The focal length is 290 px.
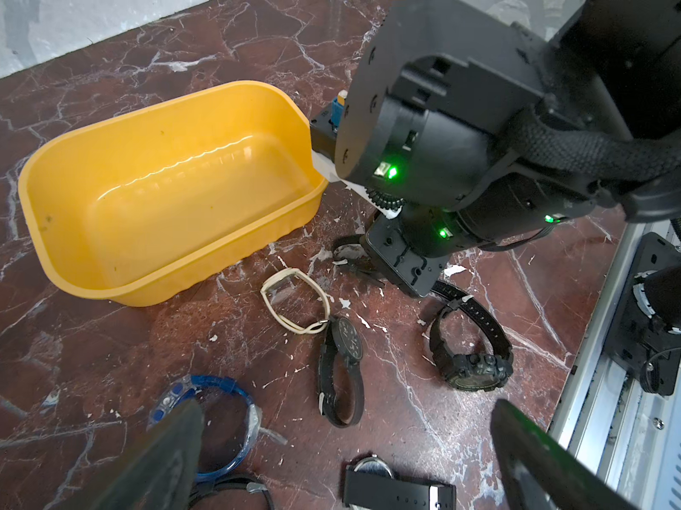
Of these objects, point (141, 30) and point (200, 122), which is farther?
point (141, 30)

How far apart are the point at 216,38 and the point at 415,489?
0.582m

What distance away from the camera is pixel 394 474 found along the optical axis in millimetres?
238

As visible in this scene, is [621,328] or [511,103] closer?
[511,103]

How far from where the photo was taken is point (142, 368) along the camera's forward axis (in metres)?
0.253

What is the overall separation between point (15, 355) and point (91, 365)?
0.196 ft

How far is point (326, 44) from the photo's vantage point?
47.1 cm

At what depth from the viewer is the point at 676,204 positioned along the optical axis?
0.088 meters

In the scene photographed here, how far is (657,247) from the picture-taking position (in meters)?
0.362

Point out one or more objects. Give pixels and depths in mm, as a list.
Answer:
- storage box [141, 132]: 291 mm
- tabletop [75, 352]: 252 mm

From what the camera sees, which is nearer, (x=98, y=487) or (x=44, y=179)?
(x=98, y=487)

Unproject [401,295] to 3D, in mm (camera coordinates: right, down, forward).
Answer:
(66, 41, 308)

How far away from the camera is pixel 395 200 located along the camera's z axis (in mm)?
202

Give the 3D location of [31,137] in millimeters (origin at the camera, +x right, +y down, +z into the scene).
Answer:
(-347, -124, 332)

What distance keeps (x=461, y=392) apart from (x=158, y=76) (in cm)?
52.1

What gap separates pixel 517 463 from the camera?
3.12 inches

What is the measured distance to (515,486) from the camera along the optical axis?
8.0 cm

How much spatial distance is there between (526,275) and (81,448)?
0.451 meters
